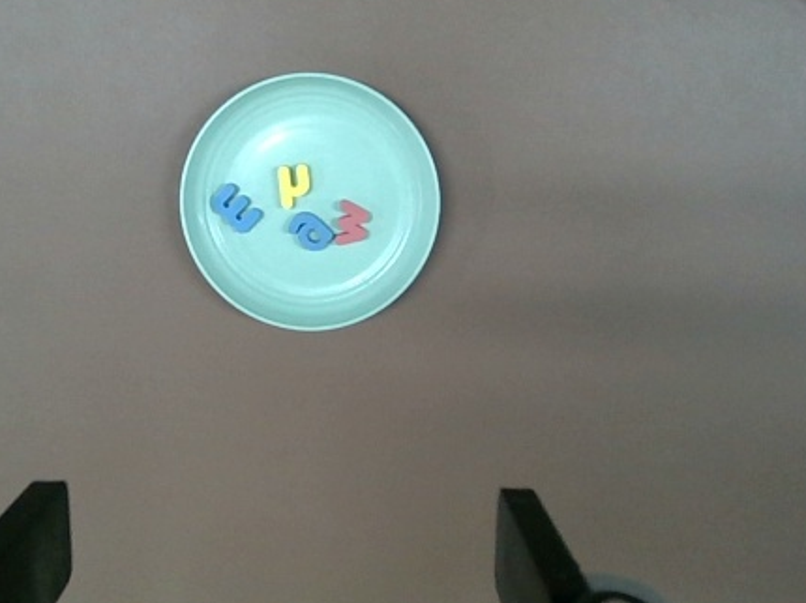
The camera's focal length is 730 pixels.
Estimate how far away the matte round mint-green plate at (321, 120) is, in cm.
56.4
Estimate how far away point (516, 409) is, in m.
0.617
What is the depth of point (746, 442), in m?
0.620
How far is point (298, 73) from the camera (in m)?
0.538
